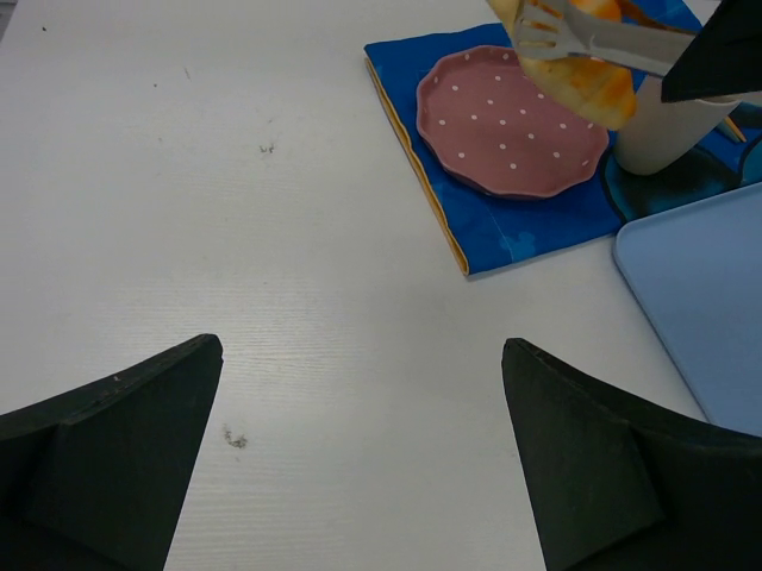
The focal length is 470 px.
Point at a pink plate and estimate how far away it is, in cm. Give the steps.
Position in the image: (495, 133)
Opposite edges: (432, 70), (568, 186)
Size in the image = √((568 − 432)² + (186 − 70)²) = 179 px
Actual size ≈ 18.2 cm
Depth = focal length × actual size ÷ size in the image = 470 × 18.2 ÷ 179 = 47.8 cm
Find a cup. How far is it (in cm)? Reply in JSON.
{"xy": [662, 131], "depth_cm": 41.0}
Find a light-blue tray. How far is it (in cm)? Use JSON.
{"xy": [688, 261], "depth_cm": 43.3}
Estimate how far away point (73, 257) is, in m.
0.387
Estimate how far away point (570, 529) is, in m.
0.095
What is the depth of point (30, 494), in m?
0.071
